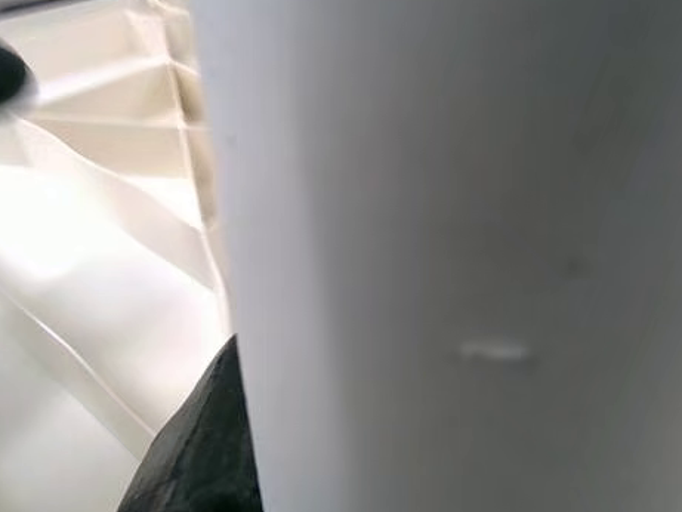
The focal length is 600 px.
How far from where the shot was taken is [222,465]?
0.202ft

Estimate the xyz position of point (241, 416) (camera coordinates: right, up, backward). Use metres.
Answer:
(-0.011, -0.017, -0.066)

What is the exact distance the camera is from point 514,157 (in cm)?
4.7

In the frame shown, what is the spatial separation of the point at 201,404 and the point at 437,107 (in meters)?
0.042

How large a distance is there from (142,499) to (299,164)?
0.122 ft

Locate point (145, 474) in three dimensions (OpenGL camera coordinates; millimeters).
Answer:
(-21, -23, -65)

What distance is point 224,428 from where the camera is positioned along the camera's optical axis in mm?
65

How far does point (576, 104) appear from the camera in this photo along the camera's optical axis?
4.4 centimetres

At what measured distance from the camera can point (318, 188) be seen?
0.174 ft

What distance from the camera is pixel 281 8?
4.9cm

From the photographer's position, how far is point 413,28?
0.148 ft

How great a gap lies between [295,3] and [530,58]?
0.063 feet

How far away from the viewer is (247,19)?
0.169 feet

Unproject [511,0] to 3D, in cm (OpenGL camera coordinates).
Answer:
(1.2, 1.9, -4.3)

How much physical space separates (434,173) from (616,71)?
1.6cm

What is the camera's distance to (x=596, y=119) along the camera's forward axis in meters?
0.045
